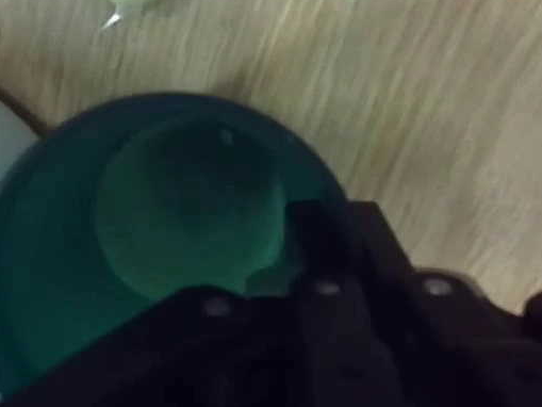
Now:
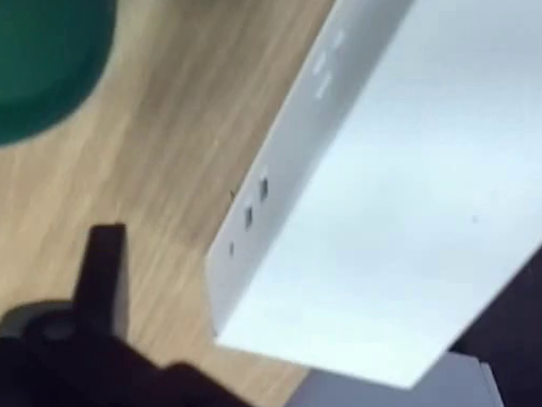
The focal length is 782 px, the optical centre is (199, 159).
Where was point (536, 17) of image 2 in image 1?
out of view
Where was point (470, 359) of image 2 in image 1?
out of view
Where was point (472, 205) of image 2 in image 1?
out of view
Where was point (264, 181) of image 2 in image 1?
out of view
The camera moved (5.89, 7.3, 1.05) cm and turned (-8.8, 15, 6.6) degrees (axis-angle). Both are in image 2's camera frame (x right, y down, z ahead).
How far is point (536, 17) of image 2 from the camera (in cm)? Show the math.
Same point in image 1: out of view, so can't triangulate
Depth ≈ 19.4 cm
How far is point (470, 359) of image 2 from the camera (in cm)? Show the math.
Same point in image 1: out of view, so can't triangulate
Depth ≈ 171.8 cm
